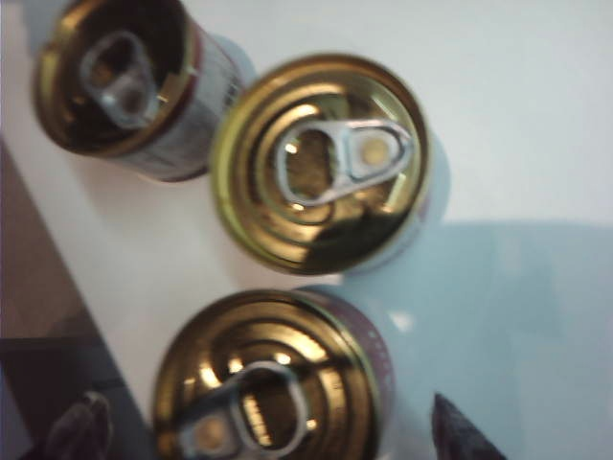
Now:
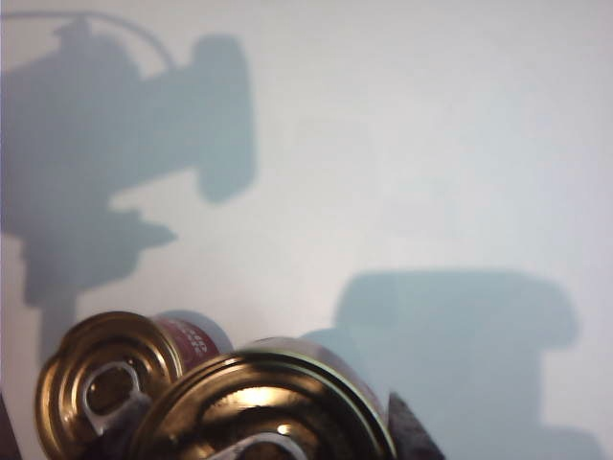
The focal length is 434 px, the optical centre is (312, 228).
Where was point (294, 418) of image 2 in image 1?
moved
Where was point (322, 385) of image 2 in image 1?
moved
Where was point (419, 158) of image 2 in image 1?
out of view
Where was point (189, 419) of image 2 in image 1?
moved
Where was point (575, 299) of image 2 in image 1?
out of view
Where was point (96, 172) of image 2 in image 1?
out of view
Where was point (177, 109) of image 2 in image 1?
out of view
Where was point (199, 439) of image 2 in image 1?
moved
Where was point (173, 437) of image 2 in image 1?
moved
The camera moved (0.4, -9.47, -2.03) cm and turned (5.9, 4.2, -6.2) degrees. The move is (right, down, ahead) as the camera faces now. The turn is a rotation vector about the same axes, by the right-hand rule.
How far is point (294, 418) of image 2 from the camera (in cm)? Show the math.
In image 1: it moved, so can't triangulate
Depth by eye ≈ 8.8 cm
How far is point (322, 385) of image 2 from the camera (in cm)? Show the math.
In image 1: it moved, so can't triangulate
Depth by eye ≈ 8.7 cm
